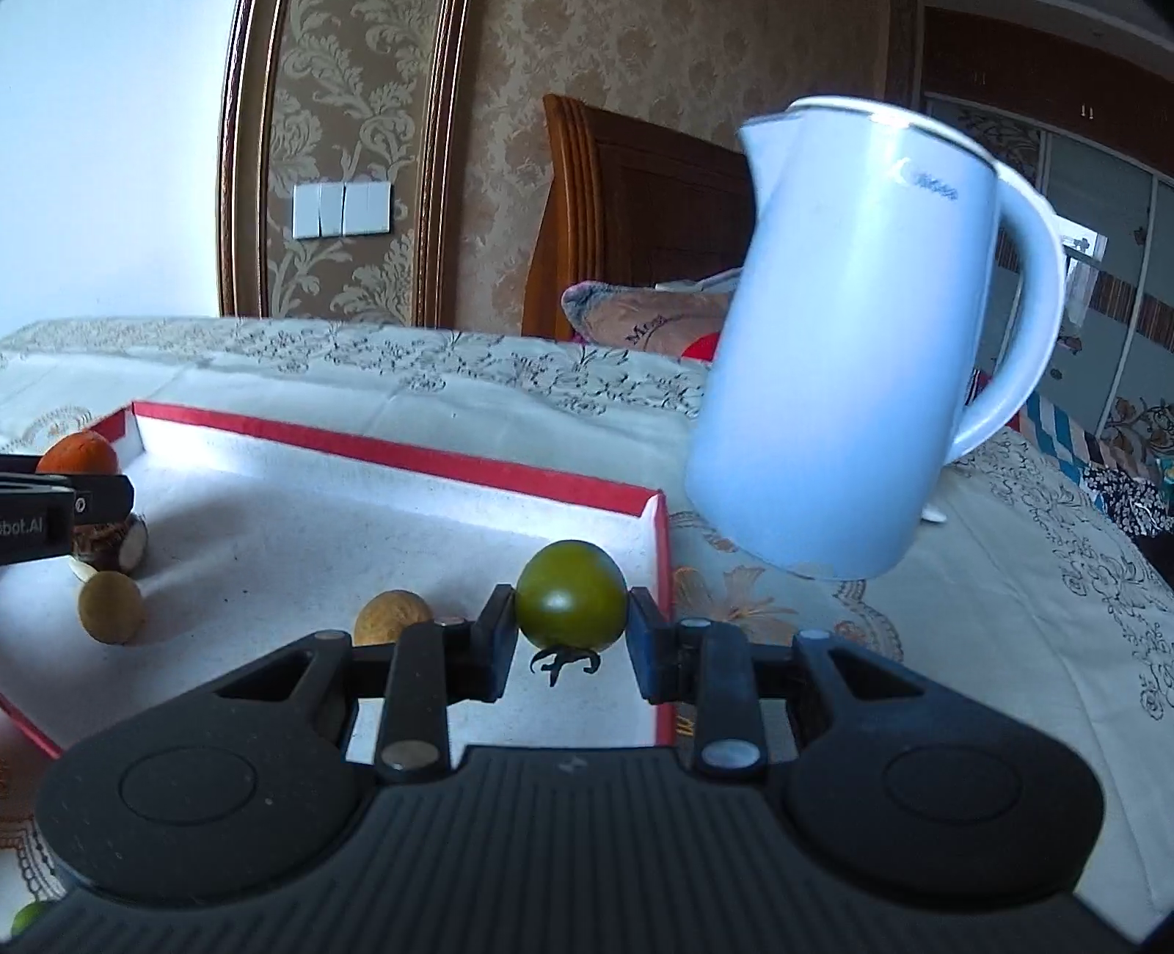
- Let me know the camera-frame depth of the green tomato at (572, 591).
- 13.3 centimetres.
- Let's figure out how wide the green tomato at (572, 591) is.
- 2.8 centimetres.
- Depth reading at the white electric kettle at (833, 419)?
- 23.6 centimetres.
